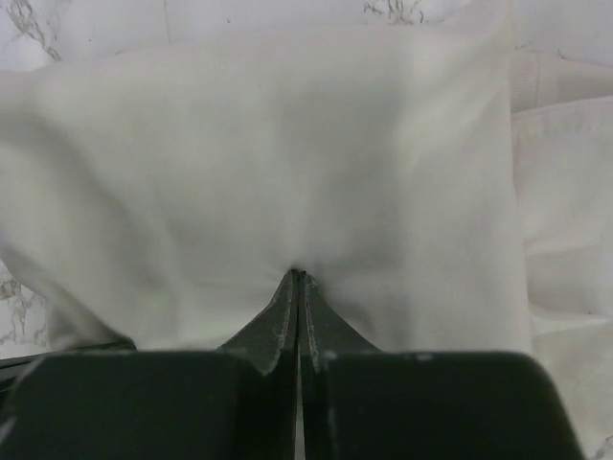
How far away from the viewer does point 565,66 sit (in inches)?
5.24

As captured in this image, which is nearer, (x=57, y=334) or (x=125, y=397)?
(x=125, y=397)

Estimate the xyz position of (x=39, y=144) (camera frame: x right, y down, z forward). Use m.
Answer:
(-0.098, -0.032, 0.137)

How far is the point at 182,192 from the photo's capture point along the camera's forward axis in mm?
140

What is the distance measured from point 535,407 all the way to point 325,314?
72 millimetres

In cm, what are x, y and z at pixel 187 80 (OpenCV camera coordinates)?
(-4.1, -5.3, 13.1)

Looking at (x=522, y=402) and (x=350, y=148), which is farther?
(x=350, y=148)

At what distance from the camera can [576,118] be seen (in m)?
0.131

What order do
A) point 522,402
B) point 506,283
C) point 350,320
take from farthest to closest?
point 350,320 → point 506,283 → point 522,402

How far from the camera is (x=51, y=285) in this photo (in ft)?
0.494

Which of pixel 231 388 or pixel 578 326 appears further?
pixel 578 326

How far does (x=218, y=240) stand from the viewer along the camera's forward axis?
14.5 centimetres

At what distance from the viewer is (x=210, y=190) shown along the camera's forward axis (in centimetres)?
14.0

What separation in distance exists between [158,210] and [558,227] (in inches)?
5.86

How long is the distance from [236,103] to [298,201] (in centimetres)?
4.1

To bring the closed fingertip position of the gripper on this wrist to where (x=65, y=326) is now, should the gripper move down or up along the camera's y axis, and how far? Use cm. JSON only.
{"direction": "down", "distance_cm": 2.0}

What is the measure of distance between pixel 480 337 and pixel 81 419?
12.7 centimetres

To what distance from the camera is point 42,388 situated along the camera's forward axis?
0.032m

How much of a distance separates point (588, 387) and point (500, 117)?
106 millimetres

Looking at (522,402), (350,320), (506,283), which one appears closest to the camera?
(522,402)

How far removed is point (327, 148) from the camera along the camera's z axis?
0.133m

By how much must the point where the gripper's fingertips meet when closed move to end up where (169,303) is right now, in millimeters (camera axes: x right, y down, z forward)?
(-55, 10, 8)

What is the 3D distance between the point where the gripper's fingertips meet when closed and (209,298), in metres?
0.039

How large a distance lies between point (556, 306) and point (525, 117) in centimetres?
7.1

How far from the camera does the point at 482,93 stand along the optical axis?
122mm

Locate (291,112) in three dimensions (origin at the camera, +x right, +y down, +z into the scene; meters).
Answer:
(-0.005, -0.041, 0.131)

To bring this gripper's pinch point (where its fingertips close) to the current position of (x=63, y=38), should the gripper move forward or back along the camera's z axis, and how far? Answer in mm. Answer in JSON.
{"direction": "forward", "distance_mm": 21}
